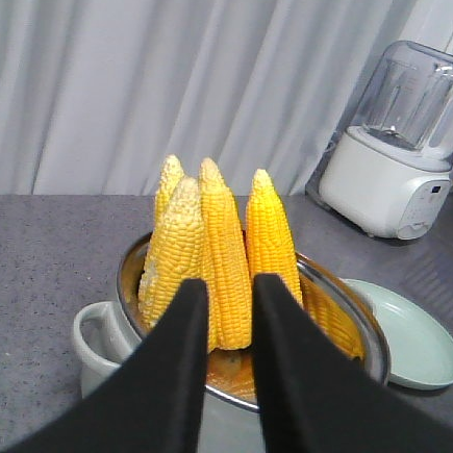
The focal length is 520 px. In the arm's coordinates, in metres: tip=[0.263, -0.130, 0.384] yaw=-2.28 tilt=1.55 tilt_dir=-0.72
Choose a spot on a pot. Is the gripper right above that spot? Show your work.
Pot: pixel (230, 419)
Spot straight below the gripper: below the image
Offset right in the image ≈ 0.070 m
Offset up in the image ≈ 0.151 m
Image right, in the arm's axes = (cos(yaw), sin(yaw)) = (cos(-2.28), sin(-2.28)) = (-0.651, -0.759)
Image up, in the arm's axes = (-sin(yaw), cos(yaw)) = (0.759, -0.651)
Move = offset right · image right + offset up · image up = 0.070 · (-0.651, -0.759) + 0.151 · (0.759, -0.651) = (0.069, -0.151) m
Target = tip + move = (0.263, -0.130) + (0.069, -0.151) = (0.332, -0.281) m
Distance to move = √(0.069² + (-0.151)²) = 0.166 m
Lined up (within 0.02 m)? 0.166 ≥ 0.02, so no
